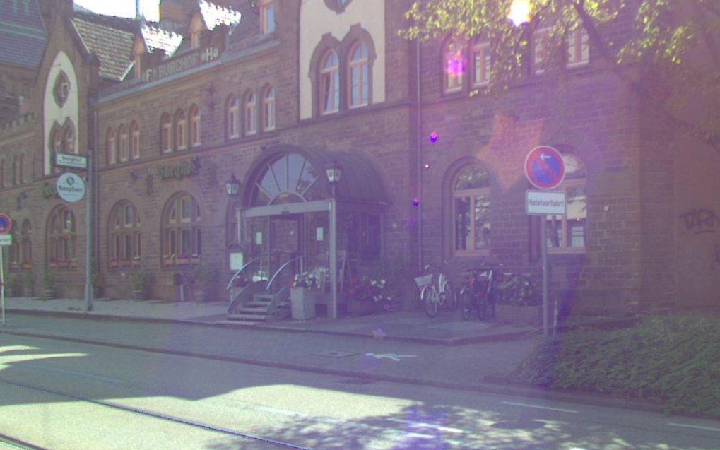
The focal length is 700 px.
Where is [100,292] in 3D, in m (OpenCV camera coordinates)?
(-10.66, 2.73, 29.42)

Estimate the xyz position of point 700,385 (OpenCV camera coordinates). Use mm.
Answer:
(3784, 1727, 7595)

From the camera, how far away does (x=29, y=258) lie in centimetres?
3526

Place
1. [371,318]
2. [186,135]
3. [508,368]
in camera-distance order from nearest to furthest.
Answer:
1. [508,368]
2. [371,318]
3. [186,135]

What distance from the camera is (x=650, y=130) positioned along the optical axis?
14.6 metres

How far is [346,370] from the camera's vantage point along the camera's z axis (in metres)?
11.0

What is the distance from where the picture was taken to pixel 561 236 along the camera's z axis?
15.8 m

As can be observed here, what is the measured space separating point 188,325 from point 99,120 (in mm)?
14711

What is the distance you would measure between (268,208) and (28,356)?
23.0ft

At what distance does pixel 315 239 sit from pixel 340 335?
6680mm

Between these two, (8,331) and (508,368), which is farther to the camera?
(8,331)

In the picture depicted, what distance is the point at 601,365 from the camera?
28.1 ft

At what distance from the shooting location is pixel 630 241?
1454 centimetres

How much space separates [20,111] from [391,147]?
2752 centimetres

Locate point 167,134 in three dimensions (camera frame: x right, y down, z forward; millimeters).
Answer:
(-7268, -3285, 27207)

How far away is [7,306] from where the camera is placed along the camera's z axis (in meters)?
30.0

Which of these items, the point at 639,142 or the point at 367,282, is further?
the point at 367,282

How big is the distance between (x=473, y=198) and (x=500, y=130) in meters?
1.80

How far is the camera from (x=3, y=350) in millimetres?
15227

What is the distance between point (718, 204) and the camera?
1518 cm

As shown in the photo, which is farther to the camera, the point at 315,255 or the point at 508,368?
the point at 315,255

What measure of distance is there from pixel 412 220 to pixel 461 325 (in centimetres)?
424

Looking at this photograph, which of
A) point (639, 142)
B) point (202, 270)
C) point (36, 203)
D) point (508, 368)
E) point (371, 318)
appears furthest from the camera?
point (36, 203)
